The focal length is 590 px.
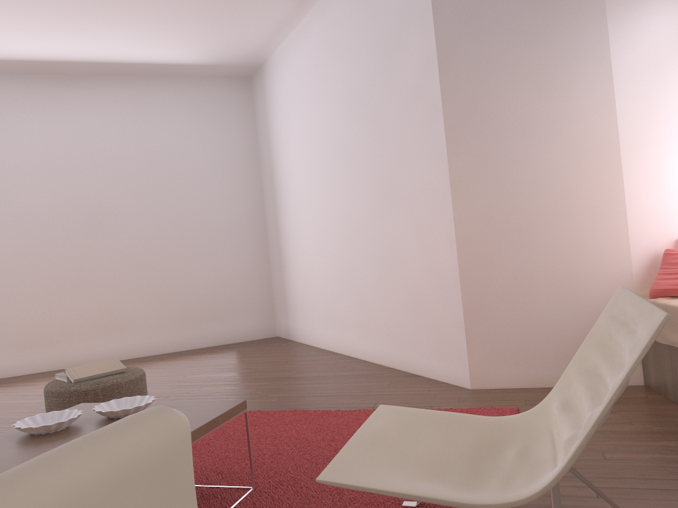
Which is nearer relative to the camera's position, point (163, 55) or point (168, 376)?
point (168, 376)

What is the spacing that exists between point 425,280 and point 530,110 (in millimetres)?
1323

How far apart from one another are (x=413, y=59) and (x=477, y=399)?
2.28 m

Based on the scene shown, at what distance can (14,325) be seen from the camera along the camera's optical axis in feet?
20.6

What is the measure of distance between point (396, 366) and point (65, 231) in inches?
161

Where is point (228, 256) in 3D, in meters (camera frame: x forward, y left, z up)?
(7.12, 1.34, -0.04)

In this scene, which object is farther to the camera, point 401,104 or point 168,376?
point 168,376

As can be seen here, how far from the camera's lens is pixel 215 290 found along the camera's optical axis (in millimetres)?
7047

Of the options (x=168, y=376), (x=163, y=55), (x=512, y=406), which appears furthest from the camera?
(x=163, y=55)

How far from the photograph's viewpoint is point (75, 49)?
19.2 feet

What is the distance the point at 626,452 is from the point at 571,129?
1.92m

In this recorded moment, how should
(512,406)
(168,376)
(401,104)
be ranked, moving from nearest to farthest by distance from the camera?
(512,406)
(401,104)
(168,376)

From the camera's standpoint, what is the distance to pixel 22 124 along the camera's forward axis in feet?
20.9

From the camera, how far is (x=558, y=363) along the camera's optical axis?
3600 mm

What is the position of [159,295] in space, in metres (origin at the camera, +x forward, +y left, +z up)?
(6.81, 2.09, -0.48)

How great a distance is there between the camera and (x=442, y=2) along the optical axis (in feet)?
12.3

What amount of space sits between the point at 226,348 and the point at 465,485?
5.36 metres

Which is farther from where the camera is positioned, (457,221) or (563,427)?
(457,221)

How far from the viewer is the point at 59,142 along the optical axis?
649cm

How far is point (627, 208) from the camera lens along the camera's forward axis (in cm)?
345

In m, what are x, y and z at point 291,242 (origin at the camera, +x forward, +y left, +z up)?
(6.54, 0.53, 0.13)

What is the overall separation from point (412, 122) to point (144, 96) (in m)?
4.00

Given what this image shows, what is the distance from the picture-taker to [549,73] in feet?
11.7
